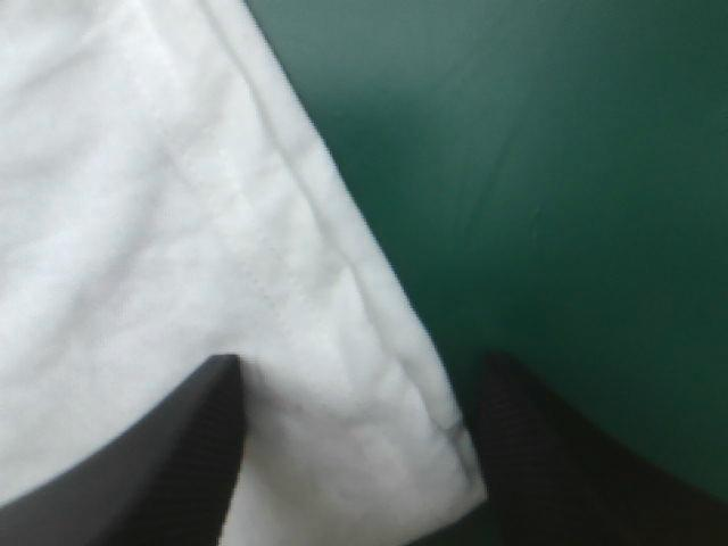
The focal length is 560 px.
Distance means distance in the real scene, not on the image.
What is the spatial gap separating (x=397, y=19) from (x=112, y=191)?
0.063 meters

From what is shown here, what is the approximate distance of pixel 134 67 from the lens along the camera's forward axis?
106 mm

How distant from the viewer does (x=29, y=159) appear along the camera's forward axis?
10.9 centimetres

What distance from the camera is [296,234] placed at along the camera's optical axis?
0.360 ft

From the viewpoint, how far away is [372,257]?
0.368 ft

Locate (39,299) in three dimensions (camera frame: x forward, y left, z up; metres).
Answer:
(0.112, 0.063, -0.011)

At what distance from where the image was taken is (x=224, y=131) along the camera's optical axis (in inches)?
4.22

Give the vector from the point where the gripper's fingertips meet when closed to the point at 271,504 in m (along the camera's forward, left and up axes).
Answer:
(0.002, 0.021, -0.024)

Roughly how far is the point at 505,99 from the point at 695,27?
3.5cm

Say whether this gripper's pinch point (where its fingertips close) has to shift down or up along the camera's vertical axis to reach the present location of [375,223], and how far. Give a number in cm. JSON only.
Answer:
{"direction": "up", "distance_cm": 3.6}

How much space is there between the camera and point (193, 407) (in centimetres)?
9.2

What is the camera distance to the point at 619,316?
11.3 cm

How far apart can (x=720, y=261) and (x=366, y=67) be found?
78 mm

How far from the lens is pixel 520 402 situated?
0.094 m

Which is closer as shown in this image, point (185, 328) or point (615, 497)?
point (615, 497)

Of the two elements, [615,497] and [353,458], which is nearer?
[615,497]

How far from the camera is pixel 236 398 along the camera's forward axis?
0.361 ft

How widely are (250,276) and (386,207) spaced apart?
3.0 centimetres

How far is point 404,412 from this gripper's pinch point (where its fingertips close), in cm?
1.0

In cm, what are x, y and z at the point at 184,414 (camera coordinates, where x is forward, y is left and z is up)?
(9.0, 2.8, -2.7)

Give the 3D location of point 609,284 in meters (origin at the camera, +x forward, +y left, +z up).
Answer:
(0.112, -0.049, -0.008)

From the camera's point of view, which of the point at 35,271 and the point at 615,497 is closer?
the point at 615,497

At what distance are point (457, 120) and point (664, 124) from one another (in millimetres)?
38

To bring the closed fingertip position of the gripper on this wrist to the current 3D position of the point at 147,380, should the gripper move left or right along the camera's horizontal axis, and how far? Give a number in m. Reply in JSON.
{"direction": "left", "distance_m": 0.045}

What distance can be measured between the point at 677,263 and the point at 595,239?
17mm
